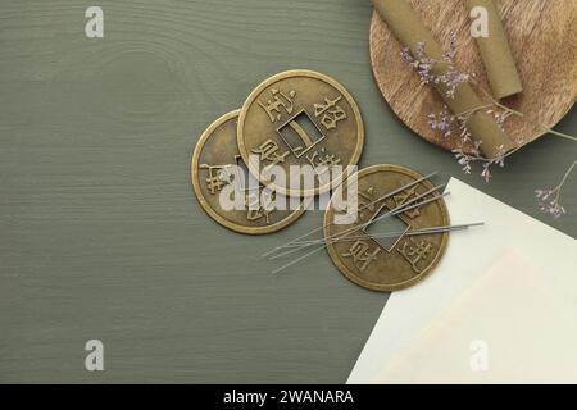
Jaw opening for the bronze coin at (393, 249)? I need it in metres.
0.044
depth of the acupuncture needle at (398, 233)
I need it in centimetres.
37.6
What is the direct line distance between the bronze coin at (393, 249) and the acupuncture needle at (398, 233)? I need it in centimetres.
0.6
